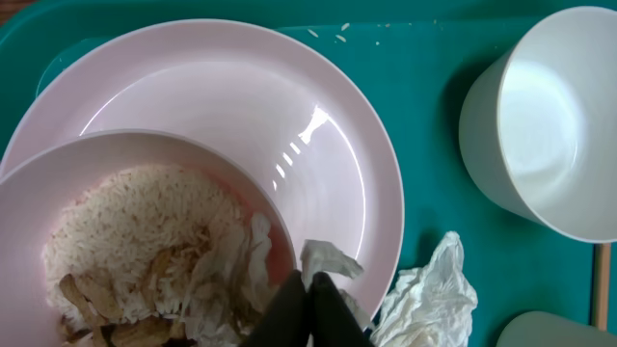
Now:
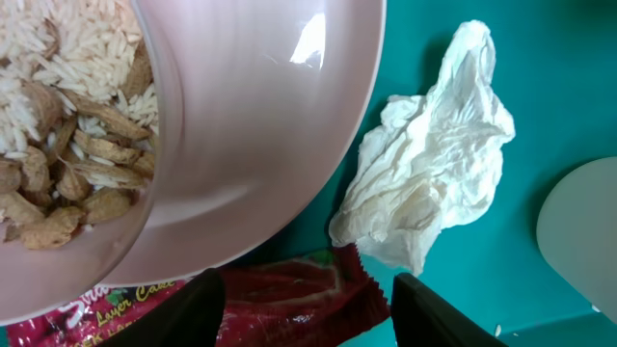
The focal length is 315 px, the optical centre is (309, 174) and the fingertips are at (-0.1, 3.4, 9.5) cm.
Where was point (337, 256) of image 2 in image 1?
out of view
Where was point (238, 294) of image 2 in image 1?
out of view
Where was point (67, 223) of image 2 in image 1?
out of view
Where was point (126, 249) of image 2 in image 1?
out of view
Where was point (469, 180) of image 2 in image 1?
[452, 331]
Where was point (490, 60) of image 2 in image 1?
[460, 254]
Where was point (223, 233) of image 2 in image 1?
out of view
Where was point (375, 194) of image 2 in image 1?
[390, 338]
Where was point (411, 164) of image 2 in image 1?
[411, 315]
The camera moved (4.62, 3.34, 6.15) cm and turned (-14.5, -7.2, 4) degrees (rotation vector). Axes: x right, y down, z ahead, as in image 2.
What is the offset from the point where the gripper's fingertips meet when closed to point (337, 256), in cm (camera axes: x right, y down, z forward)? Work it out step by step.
Match in image 1: out of view, so can't triangulate
Estimated depth: about 12.3 cm
Right of the camera = (x - centre x) * depth / focal length = (337 - 309) * 12.3 / 315 = 1.1 cm
Down from the camera = (y - centre y) * depth / focal length = (256 - 174) * 12.3 / 315 = 3.2 cm
Offset = (right, down, depth) - fingertips = (1.1, 3.2, 12.3) - (-0.1, 3.4, 9.5) = (1.2, -0.2, 2.8) cm
Between the fingers? no
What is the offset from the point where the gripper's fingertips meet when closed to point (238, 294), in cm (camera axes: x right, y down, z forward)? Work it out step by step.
Match in image 1: out of view, so can't triangulate
Estimated depth: about 11.0 cm
Right of the camera = (x - centre x) * depth / focal length = (238 - 309) * 11.0 / 315 = -2.5 cm
Down from the camera = (y - centre y) * depth / focal length = (294 - 174) * 11.0 / 315 = 4.2 cm
Offset = (right, down, depth) - fingertips = (-2.5, 4.2, 11.0) - (-0.1, 3.4, 9.5) = (-2.4, 0.8, 1.5) cm
Between the fingers? maybe
